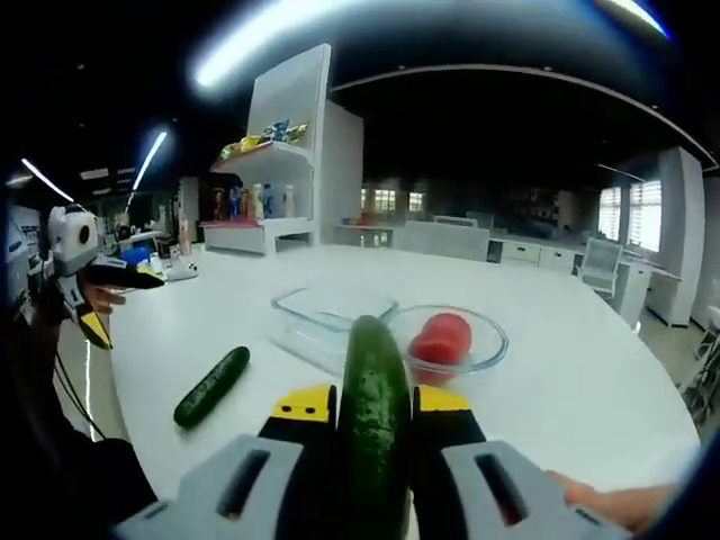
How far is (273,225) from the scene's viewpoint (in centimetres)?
103.5

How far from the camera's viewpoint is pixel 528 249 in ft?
6.53

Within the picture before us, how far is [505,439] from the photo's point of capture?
0.17m

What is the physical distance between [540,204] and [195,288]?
4269mm

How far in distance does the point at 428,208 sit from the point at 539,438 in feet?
12.89

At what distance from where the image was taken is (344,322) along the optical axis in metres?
0.44

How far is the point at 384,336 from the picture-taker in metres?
0.13

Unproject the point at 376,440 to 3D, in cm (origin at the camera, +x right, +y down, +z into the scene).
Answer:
(0.2, 6.2, 7.1)

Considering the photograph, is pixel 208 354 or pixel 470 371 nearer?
pixel 470 371

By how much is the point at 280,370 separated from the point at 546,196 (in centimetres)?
423.6

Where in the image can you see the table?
(563,388)

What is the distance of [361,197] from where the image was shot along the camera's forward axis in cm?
392.6

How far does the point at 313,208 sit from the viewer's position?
126.9cm

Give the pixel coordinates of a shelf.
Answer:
(261, 186)

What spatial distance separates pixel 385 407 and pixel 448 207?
3976mm

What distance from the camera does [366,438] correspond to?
7.2cm

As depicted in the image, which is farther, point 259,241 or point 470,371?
point 259,241

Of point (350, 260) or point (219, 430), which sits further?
point (350, 260)

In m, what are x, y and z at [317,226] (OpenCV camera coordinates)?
(-0.312, -0.256, 1.326)
